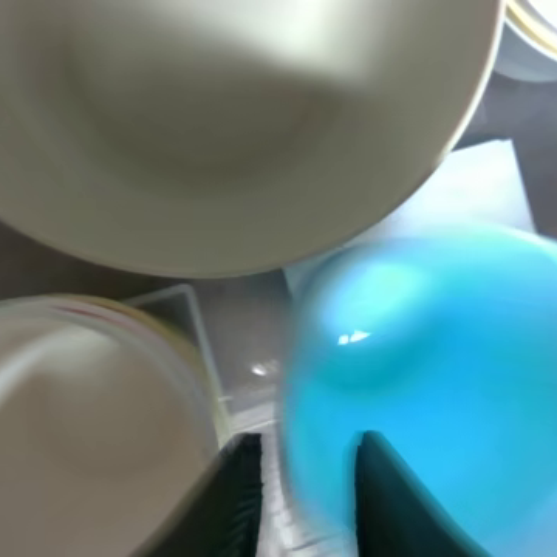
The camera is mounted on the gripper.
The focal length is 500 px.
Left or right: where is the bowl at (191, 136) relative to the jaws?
left
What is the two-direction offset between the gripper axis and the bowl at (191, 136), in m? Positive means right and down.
(-0.040, -0.037)
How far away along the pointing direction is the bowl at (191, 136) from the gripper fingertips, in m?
0.125
